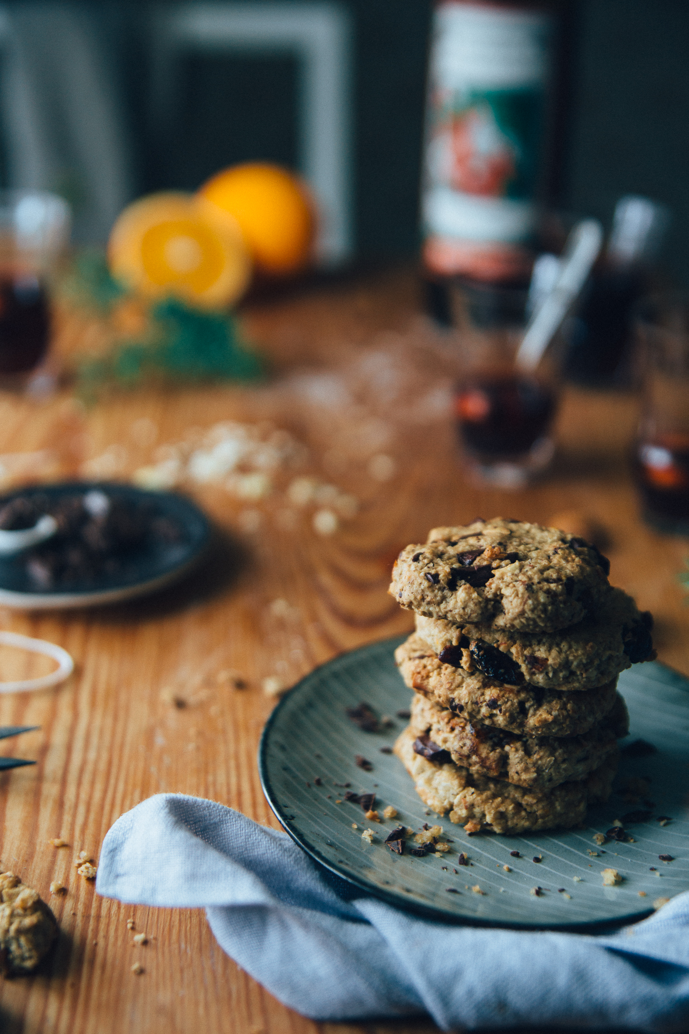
Question: Can you tell how far the cookie near [549, 648] is from the camera? Roughly is fine. Don't use digits.
Answer: forty-four centimetres

Question: Estimate the distance that separates the stack of cookies near [513, 673] and the glass of red drink near [502, 389]. Roughly is fine. Don't use digits.
Answer: twenty-four centimetres

Question: Distance of the glass of red drink near [502, 389] from the lens? Roughly is fine. Don't use digits.
Answer: sixty-six centimetres

Question: Estimate how far from the lens the halved orange near [180, 250] is. Roughly is fine. Don't use digits.
Answer: eighty-five centimetres

Question: I'd like the distance from the camera to the stack of cookies. Roughly is fine. Don't use digits.
Answer: forty-four centimetres

Question: Need depth of the spoon near [561, 292] from the camera. Roughly is fine. Don't use digits.
Answer: sixty-five centimetres

Question: How far would I have to move to get from the cookie near [549, 648] to the halved orange near [180, 250] in a straight line? Roughly is fine. Don't use digits.
Answer: forty-eight centimetres

Question: How far back from point [632, 881] is point [340, 473] along the optical axis? Roughly is fine. Don't use digits.
Answer: twenty-five centimetres

